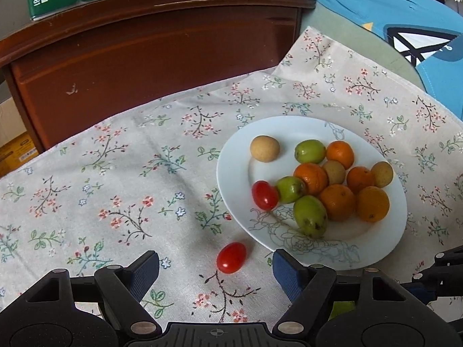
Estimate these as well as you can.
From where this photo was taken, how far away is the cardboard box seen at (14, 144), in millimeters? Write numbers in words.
Three hundred forty-four millimetres
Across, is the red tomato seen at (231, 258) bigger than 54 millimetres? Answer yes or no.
No
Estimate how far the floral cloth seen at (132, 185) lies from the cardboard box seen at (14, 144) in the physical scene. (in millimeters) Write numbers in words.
Three hundred seventeen millimetres
